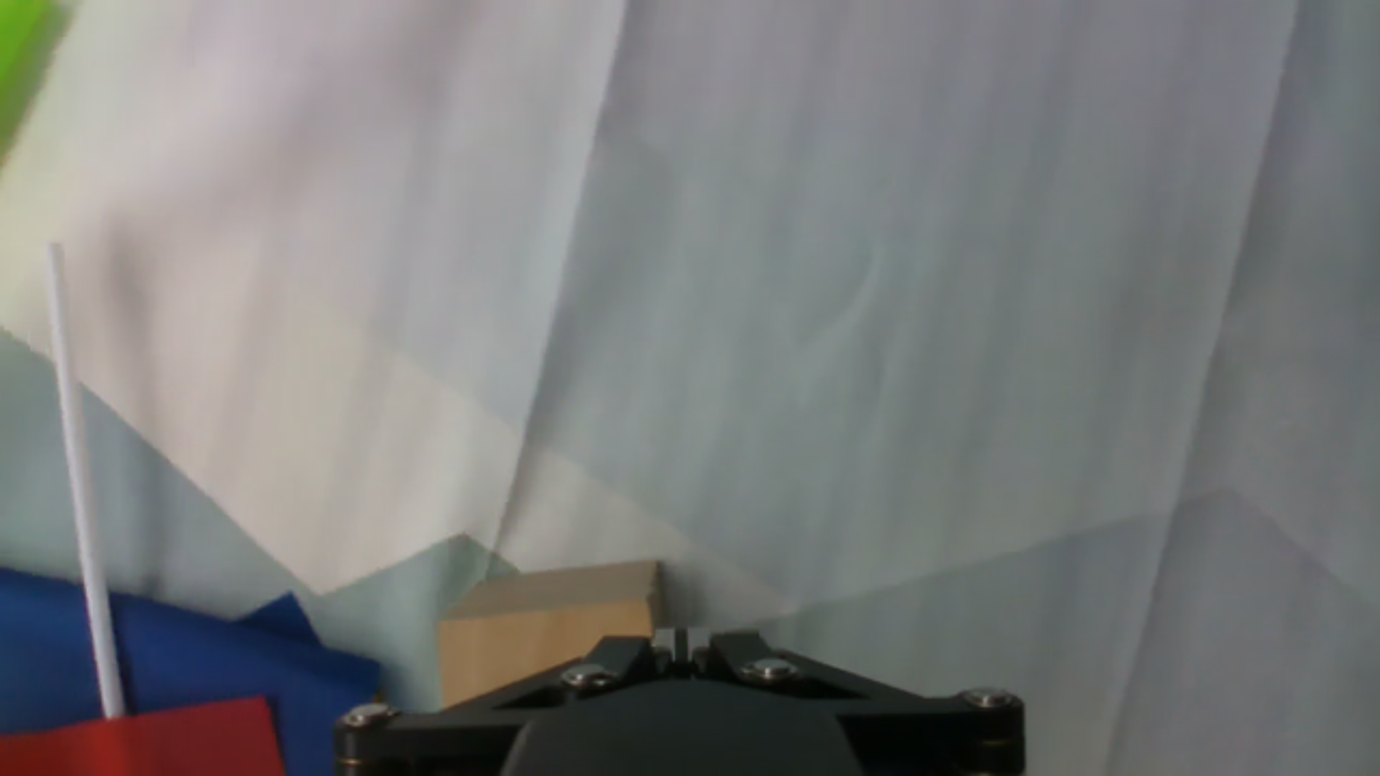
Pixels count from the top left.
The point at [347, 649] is 0 centimetres above the table.
